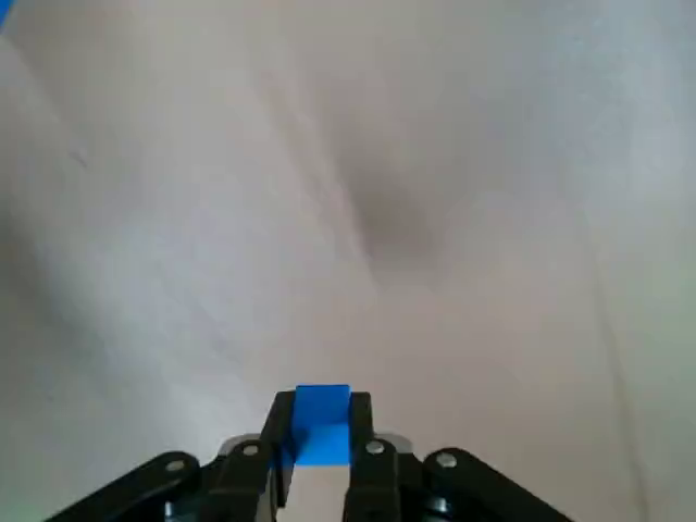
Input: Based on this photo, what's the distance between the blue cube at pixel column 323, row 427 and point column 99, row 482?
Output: 22.7 centimeters.
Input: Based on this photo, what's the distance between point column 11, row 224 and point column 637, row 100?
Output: 30.9 centimeters.
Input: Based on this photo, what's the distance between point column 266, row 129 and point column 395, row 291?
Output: 10.7 centimeters.
